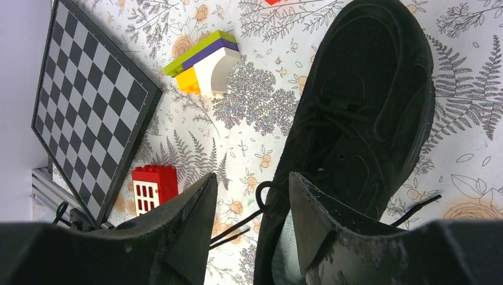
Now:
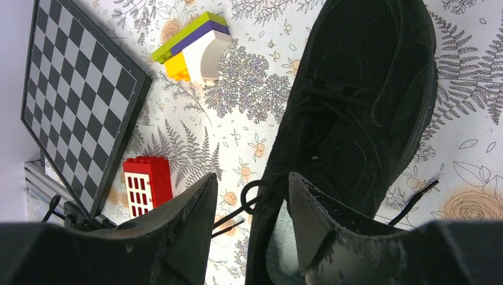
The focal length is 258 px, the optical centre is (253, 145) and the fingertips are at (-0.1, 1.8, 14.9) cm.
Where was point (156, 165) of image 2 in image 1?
[164, 174]
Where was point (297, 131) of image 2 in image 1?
[304, 144]
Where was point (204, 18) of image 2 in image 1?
[216, 36]
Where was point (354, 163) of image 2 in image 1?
[357, 175]
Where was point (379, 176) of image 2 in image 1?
[381, 187]
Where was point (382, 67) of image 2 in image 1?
[383, 86]
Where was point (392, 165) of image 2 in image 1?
[393, 177]
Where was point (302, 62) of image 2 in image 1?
[309, 80]
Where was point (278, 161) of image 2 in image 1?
[286, 172]
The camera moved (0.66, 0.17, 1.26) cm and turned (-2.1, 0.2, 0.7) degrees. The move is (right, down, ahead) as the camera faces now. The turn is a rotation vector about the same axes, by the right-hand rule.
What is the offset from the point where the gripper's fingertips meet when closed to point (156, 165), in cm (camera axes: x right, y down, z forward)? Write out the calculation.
In image 1: (164, 174)
Lens distortion: small
Corrected for the turn = (164, 174) rotated by (2.1, -0.2, -0.7) degrees = (164, 166)
Disparity in x = 164 - 156 = 8 px, too small to triangulate
Estimated depth ≈ 35.4 cm
Right of the camera ≈ -13.5 cm
Down from the camera ≈ 2.8 cm
Offset = (right, down, depth) - fingertips = (-13.5, 2.8, 35.4) - (-0.1, 1.8, 14.9) = (-13.4, 1.0, 20.5) cm
If I closed now, would that point be between the fingertips? no
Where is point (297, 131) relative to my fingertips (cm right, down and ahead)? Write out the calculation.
In image 1: (304, 144)
Lens distortion: small
Corrected for the turn = (304, 144) rotated by (2.1, -0.2, -0.7) degrees = (303, 134)
Disparity in x = 303 - 297 = 6 px, too small to triangulate
Estimated depth ≈ 17.4 cm
Right of the camera = (x - centre x) * depth / focal length = (297 - 253) * 17.4 / 258 = 3.0 cm
Down from the camera = (y - centre y) * depth / focal length = (131 - 145) * 17.4 / 258 = -0.9 cm
Offset = (right, down, depth) - fingertips = (3.0, -0.9, 17.4) - (-0.1, 1.8, 14.9) = (3.1, -2.7, 2.5) cm
If I closed now, would that point be between the fingertips? no
